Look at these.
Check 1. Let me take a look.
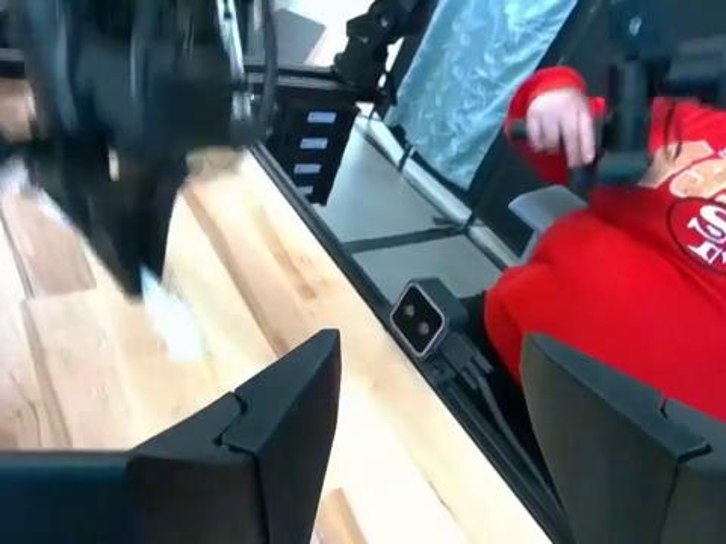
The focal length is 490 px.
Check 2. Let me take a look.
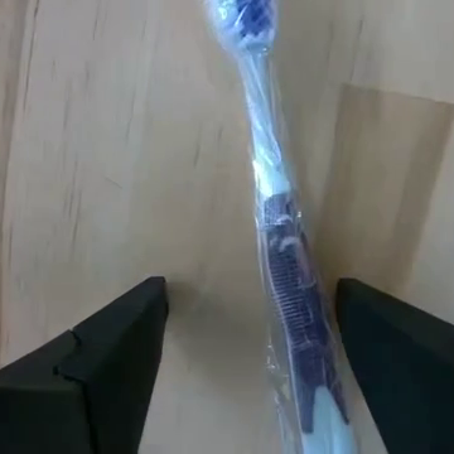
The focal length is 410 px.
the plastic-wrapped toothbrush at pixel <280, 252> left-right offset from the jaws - right: 0.7 cm
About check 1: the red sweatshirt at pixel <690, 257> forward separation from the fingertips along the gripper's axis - 30.4 cm
